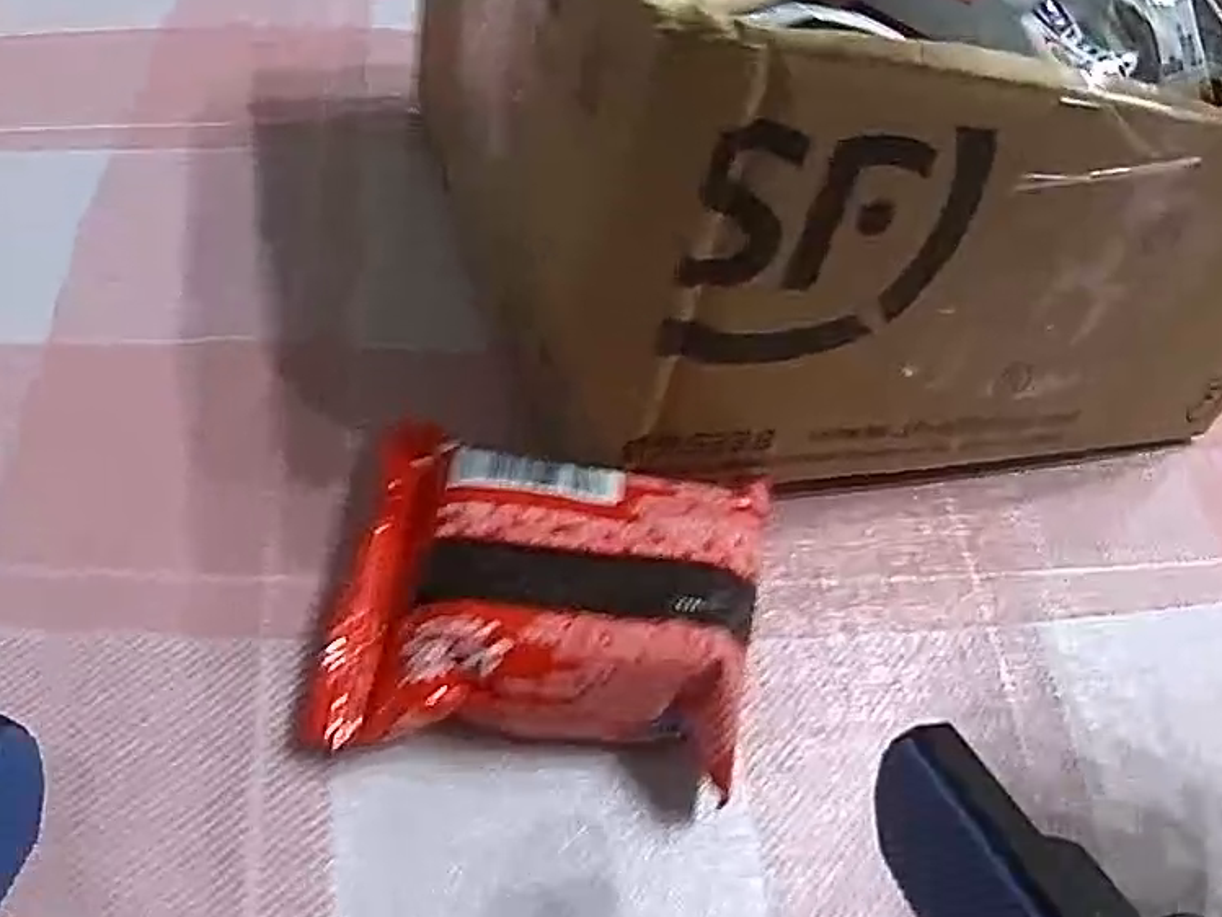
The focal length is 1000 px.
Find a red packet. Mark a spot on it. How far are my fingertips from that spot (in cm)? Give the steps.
Where the fingertips would meet: at (461, 697), depth ≈ 13.1 cm
Red packet: at (537, 629), depth ≈ 18.5 cm
Forward = object depth - fingertip depth = 18.5 - 13.1 = 5.4 cm
Right of the fingertips ≈ 1.4 cm
Down from the fingertips ≈ 0.1 cm
Distance = √(forward² + right² + down²) = √(5.4² + 1.4² + 0.1²) = 5.6 cm
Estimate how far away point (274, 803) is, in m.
0.184
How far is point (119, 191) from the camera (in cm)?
29.7
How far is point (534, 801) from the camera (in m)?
0.189
